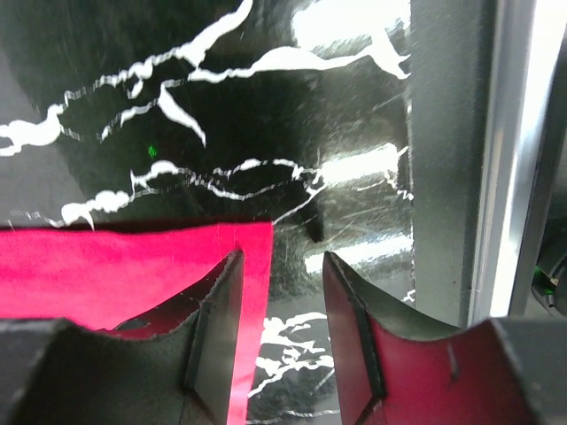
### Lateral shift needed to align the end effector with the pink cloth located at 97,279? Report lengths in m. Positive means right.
-0.082

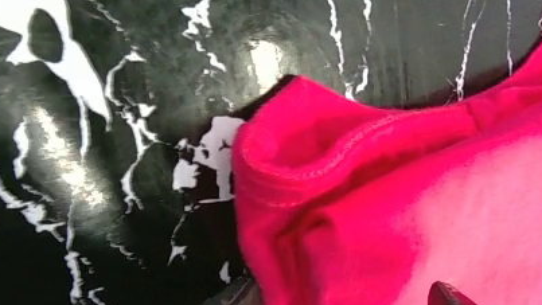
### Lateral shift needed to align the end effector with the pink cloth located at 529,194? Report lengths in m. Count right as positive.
0.066

